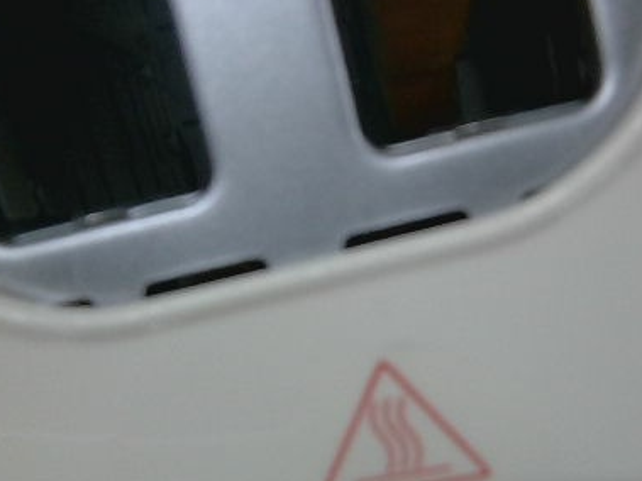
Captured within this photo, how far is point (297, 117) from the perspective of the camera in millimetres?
85

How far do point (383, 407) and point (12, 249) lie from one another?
0.044m

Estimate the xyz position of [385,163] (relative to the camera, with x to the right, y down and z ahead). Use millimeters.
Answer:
(7, -8, 85)

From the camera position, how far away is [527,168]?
0.083 meters

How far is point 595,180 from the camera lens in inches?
3.12

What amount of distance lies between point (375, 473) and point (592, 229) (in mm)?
34

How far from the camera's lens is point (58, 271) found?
8.8 centimetres

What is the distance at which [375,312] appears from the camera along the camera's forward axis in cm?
8.2

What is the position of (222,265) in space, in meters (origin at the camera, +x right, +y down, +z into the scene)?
(-0.011, 0.003, 0.087)

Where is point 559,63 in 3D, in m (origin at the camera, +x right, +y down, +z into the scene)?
(0.027, -0.020, 0.089)

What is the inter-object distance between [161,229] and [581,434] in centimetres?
5.0

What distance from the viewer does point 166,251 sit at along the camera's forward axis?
87 mm

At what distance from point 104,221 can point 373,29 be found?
1.46 inches

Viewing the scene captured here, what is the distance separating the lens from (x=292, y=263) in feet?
0.282

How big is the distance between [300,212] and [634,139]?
0.118 ft

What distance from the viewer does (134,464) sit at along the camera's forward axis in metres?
0.085

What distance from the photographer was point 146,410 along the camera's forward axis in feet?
0.277
